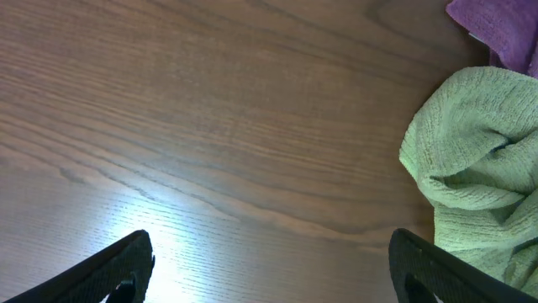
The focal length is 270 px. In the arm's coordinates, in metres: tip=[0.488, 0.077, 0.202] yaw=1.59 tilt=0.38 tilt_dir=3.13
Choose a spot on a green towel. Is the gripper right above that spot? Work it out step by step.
Green towel: pixel (469, 150)
Spot straight below the gripper: (265, 173)
Gap right in the image ≈ 0.203 m
Gap up in the image ≈ 0.028 m
Image right, in the arm's axes = (cos(yaw), sin(yaw)) = (cos(1.59), sin(1.59)) = (-0.019, 1.000)
Image up, in the arm's axes = (-sin(yaw), cos(yaw)) = (-1.000, -0.019)
Move = gap right * image right + gap up * image up = 0.203 * (-0.019, 1.000) + 0.028 * (-1.000, -0.019) = (-0.032, 0.202) m
Target = tip + move = (0.488, 0.077) + (-0.032, 0.202) = (0.456, 0.279) m
Length of the move = sqrt((-0.032)^2 + 0.202^2) = 0.205 m
Lined up (within 0.02 m)? 0.205 >= 0.02, so no
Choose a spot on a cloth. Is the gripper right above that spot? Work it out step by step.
Cloth: pixel (499, 21)
Spot straight below the gripper: (265, 173)
Gap right in the image ≈ 0.235 m
Gap up in the image ≈ 0.159 m
Image right, in the arm's axes = (cos(yaw), sin(yaw)) = (cos(1.59), sin(1.59)) = (-0.019, 1.000)
Image up, in the arm's axes = (-sin(yaw), cos(yaw)) = (-1.000, -0.019)
Move = gap right * image right + gap up * image up = 0.235 * (-0.019, 1.000) + 0.159 * (-1.000, -0.019) = (-0.163, 0.232) m
Target = tip + move = (0.488, 0.077) + (-0.163, 0.232) = (0.325, 0.309) m
Length of the move = sqrt((-0.163)^2 + 0.232^2) = 0.284 m
Lined up (within 0.02 m)? 0.284 >= 0.02, so no
